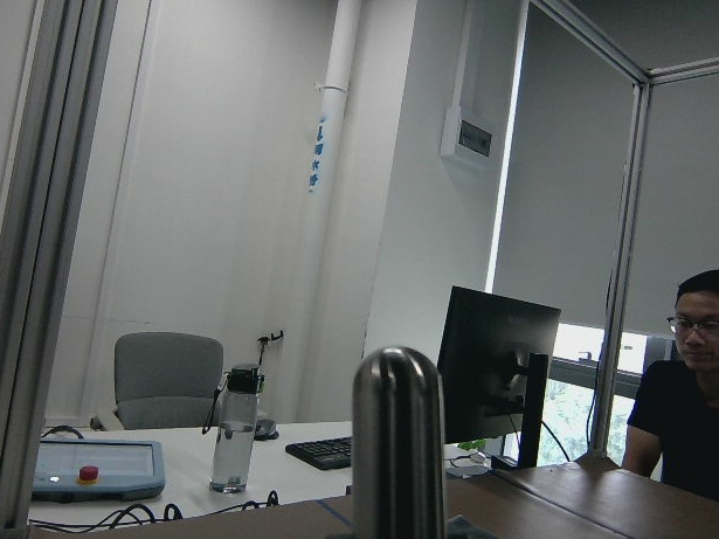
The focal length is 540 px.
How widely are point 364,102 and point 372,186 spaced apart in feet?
1.520

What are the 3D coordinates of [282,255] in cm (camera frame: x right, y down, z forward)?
(-43.0, -7.8, 303.4)

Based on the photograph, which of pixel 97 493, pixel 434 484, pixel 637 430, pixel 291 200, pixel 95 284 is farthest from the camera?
pixel 291 200

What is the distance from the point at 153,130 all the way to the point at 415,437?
2740 mm

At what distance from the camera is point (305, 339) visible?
9.109 feet

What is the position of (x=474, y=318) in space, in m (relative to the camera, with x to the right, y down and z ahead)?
(0.240, 0.103, 1.136)

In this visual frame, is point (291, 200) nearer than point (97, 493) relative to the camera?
No

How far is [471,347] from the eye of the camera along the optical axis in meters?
1.135

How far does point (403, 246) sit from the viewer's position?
263.5 cm

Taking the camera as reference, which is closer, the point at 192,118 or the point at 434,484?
the point at 434,484

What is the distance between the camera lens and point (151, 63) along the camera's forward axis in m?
2.553

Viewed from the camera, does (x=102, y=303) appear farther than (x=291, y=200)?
No

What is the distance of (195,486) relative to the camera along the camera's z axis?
3.368ft

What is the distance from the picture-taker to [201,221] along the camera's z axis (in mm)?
2740

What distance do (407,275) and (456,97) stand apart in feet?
3.112

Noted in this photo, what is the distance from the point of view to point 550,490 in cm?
99.1

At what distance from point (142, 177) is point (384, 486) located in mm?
2691

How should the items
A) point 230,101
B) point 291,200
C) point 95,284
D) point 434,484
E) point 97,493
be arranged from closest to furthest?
point 434,484 → point 97,493 → point 95,284 → point 230,101 → point 291,200

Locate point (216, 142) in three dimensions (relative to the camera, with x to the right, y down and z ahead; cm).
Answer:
(-72.3, -64.7, 277.0)

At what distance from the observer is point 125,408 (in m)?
2.035

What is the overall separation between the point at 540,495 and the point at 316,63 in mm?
2726

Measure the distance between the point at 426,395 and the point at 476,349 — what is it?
1.067 meters

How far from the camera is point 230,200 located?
2.832 metres
